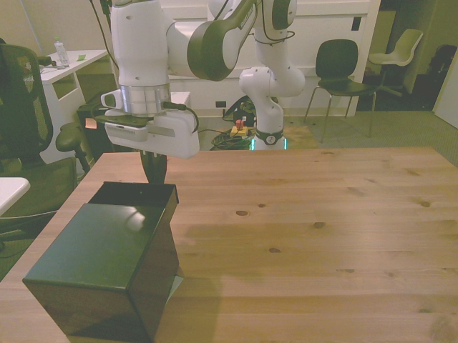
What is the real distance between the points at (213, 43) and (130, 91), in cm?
15.6
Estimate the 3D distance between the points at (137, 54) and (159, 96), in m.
0.070
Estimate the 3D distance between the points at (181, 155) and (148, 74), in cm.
14.2
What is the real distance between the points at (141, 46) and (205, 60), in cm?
10.0
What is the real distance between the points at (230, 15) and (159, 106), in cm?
21.2
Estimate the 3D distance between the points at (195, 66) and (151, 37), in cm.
8.2
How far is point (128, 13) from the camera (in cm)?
41.3
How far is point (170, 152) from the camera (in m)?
0.503
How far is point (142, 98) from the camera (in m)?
0.462
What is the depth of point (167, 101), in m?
0.489
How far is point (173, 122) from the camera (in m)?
0.474
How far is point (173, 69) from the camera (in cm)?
51.6
